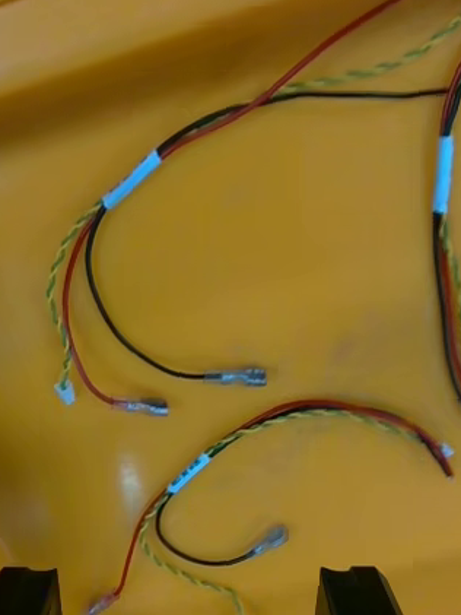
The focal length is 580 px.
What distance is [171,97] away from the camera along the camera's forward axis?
17.5 centimetres

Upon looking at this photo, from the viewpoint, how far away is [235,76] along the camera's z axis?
0.173 meters

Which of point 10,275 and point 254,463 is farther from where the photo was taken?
point 254,463

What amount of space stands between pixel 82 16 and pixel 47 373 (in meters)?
0.137

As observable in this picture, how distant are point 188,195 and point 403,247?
0.243 ft

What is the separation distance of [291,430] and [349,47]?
0.136m

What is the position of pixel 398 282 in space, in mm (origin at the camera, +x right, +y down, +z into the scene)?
(58, -9, 202)

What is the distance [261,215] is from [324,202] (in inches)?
0.81

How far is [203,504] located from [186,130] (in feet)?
0.494

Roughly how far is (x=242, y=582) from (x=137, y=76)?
214 mm

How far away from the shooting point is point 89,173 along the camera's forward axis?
183mm

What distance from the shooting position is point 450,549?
25.5 centimetres

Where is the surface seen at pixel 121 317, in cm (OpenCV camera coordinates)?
(-3.9, 0.4, 20.4)

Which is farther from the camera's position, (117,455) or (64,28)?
(117,455)

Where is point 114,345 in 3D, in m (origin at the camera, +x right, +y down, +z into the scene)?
(-0.042, 0.014, 0.208)

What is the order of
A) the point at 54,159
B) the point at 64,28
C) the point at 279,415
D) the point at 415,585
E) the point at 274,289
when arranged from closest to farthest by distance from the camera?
the point at 64,28 < the point at 54,159 < the point at 274,289 < the point at 279,415 < the point at 415,585

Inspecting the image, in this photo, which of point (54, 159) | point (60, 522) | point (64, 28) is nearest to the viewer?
point (64, 28)

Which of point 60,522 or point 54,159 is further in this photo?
point 60,522

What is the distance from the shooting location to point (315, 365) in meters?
0.215

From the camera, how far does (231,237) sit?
0.193 metres

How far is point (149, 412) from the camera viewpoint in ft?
0.707

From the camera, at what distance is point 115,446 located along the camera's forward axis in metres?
0.226

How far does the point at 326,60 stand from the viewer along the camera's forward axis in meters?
0.171
